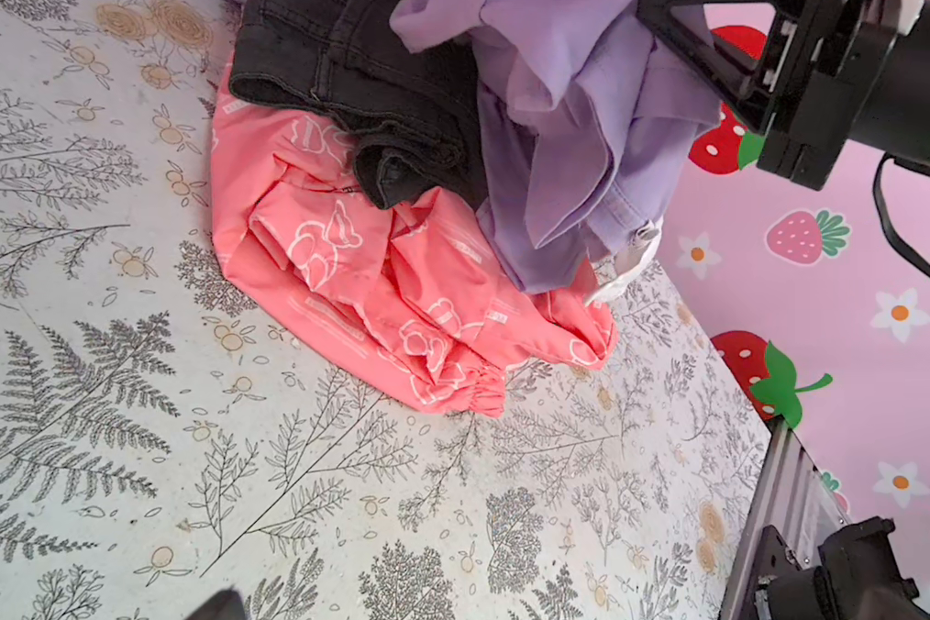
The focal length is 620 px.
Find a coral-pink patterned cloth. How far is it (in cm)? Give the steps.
Pixel: (369, 264)
Edge pixels: (336, 364), (433, 188)
Span in pixels = sqrt((433 - 336)^2 + (364 - 188)^2) = 201 px
Real span: about 12.1 cm
Distance from the camera = focal length * real span / span in pixels = 620 * 12.1 / 201 = 37.3 cm
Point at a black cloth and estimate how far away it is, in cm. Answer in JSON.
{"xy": [348, 44], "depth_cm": 39.1}
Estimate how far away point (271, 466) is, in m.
0.323
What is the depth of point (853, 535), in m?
0.528
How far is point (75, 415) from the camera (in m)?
0.273
